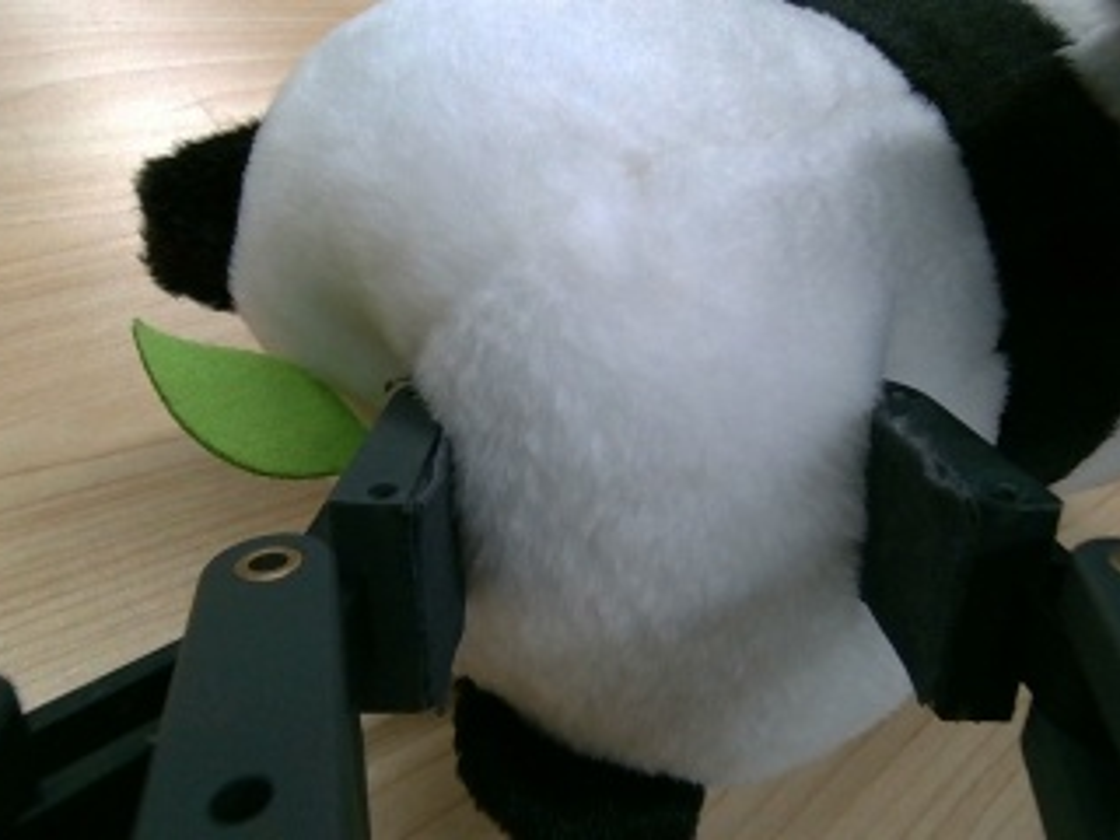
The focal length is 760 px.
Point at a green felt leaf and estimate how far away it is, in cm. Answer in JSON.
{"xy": [250, 404], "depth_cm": 11.8}
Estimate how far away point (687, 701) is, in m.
0.103
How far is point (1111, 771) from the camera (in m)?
0.061
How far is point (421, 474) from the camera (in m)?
0.078
